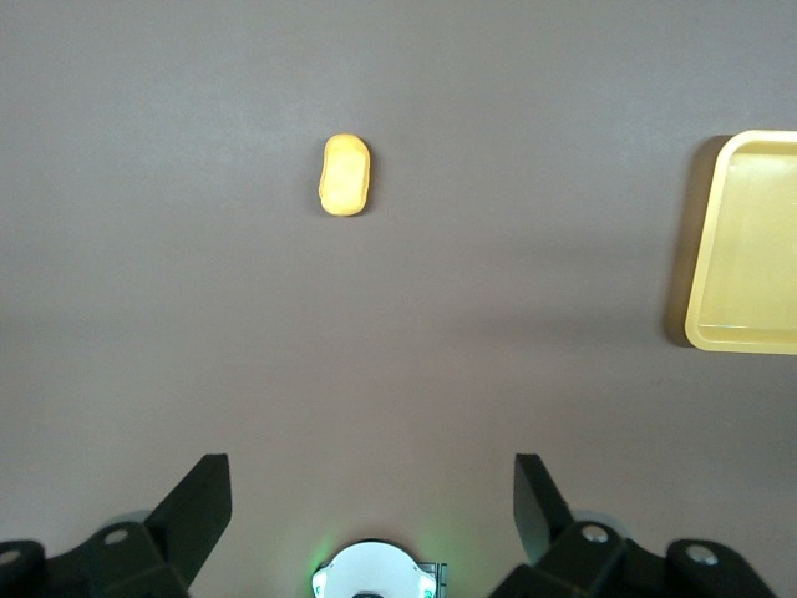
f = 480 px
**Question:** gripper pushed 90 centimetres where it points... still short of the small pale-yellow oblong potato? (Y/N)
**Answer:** N

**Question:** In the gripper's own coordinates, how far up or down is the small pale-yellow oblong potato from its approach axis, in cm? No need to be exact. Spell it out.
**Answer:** Nineteen centimetres up

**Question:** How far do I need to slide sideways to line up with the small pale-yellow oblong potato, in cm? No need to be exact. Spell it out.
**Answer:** Five centimetres left

